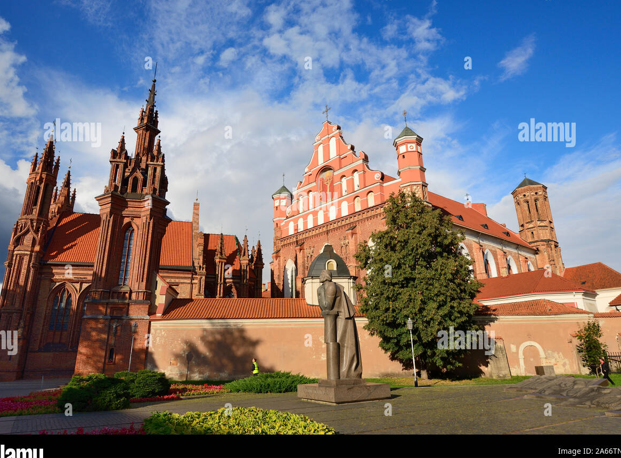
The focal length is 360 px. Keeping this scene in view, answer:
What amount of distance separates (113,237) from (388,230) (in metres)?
18.7

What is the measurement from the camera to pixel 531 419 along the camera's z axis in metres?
7.05

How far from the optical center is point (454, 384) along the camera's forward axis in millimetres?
20825

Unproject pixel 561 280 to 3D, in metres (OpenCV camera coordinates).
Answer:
(22.63, 4.60, 32.50)

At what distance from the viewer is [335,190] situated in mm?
36207

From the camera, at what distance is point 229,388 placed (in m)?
16.3

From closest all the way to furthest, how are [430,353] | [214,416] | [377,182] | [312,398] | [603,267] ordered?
[214,416] < [312,398] < [430,353] < [377,182] < [603,267]

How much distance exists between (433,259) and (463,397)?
1314cm

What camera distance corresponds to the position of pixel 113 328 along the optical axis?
73.2ft

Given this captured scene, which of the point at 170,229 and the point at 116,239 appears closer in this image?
the point at 116,239

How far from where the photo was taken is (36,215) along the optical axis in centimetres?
3036

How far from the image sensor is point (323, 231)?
36289mm

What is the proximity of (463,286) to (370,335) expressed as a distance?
22.7 ft

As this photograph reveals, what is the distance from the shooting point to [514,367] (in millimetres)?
25559

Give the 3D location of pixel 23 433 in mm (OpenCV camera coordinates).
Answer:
(-6309, 4487, 7907)

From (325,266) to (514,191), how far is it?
47.9 m

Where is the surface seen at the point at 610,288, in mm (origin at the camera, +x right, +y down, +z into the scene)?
(34401, 6841, 41439)

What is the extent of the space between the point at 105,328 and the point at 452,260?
71.7 ft

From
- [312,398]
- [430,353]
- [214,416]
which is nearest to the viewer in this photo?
[214,416]

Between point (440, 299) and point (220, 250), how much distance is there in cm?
2190

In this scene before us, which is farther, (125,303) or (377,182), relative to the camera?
(377,182)

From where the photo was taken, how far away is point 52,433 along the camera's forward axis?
7.53 m
